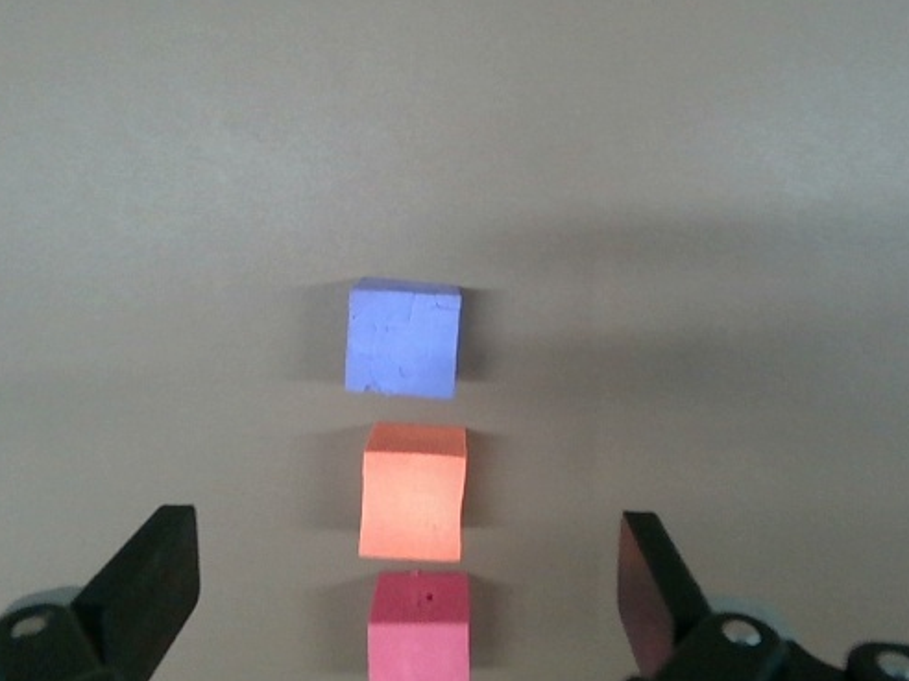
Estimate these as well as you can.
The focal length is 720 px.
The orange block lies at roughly 16.2 inches from the camera.
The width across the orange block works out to 2.3 inches.
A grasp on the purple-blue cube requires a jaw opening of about 2.4 inches.
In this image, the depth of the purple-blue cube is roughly 15.8 inches.
